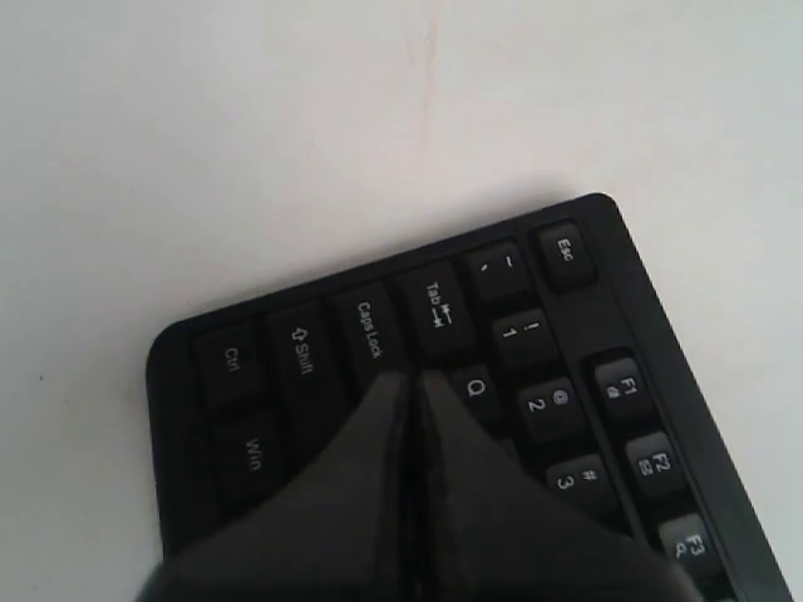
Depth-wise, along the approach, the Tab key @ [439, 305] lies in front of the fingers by 0.052 m.
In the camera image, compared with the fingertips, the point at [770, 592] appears lower.
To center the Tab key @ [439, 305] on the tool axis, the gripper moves 0.010 m to the right and 0.008 m up.
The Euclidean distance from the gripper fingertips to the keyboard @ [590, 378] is 0.062 m.
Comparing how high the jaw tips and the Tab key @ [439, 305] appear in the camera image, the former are lower.
